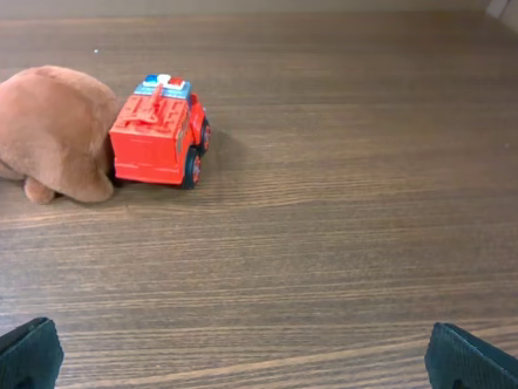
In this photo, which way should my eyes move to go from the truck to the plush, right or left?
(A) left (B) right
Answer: (A)
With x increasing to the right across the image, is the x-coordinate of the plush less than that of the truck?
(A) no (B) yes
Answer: (B)
